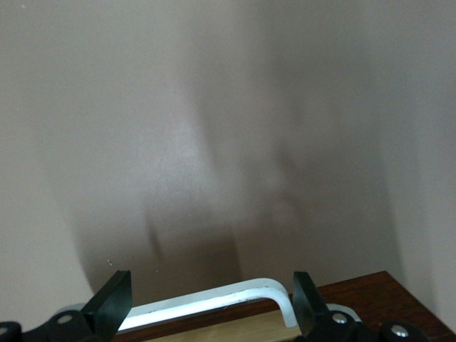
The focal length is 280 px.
lateral and vertical fingertip move to the white handle: Right: 3.1 cm / down: 1.0 cm.
forward gap from the fingertips along the approach axis to the white handle: 0.7 cm.
